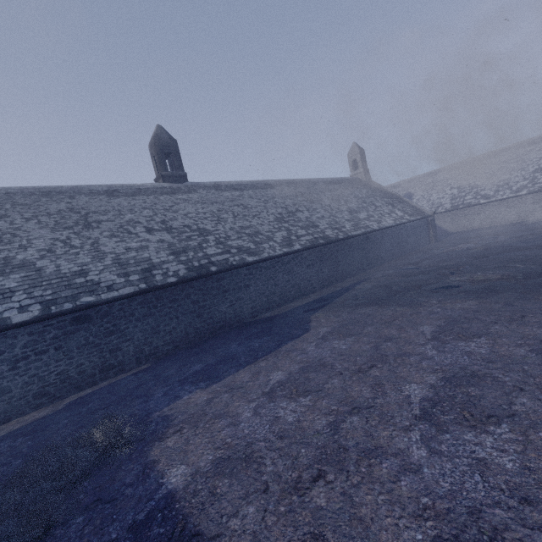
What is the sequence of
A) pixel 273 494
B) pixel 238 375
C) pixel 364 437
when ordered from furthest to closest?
pixel 238 375
pixel 364 437
pixel 273 494

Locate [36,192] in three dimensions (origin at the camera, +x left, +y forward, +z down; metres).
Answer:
(11.96, 13.84, -4.00)

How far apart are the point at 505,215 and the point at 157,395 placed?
38.8 m

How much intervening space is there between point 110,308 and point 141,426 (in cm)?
556

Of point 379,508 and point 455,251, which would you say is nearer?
point 379,508

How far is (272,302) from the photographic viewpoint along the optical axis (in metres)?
14.8

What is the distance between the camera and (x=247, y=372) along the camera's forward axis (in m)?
7.96

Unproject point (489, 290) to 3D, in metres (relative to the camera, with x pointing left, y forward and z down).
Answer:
(-8.27, 10.27, 0.72)

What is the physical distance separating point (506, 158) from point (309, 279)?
3434 cm

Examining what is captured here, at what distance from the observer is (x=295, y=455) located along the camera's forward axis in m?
4.48

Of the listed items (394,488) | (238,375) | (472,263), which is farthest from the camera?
(472,263)

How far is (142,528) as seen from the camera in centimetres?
381

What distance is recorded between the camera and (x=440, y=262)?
56.8 ft

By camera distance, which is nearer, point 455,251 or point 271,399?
point 271,399

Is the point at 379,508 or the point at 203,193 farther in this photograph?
the point at 203,193

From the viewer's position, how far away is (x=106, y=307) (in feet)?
32.9

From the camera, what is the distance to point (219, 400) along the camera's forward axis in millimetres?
6715

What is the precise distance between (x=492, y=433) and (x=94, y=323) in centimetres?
1125

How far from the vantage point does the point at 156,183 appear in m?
17.8

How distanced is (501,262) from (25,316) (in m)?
20.4

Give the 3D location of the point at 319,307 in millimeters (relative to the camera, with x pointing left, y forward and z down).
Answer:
(-2372, 13203, 1795)

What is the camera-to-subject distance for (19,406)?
8.43 meters

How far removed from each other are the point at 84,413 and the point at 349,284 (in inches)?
566
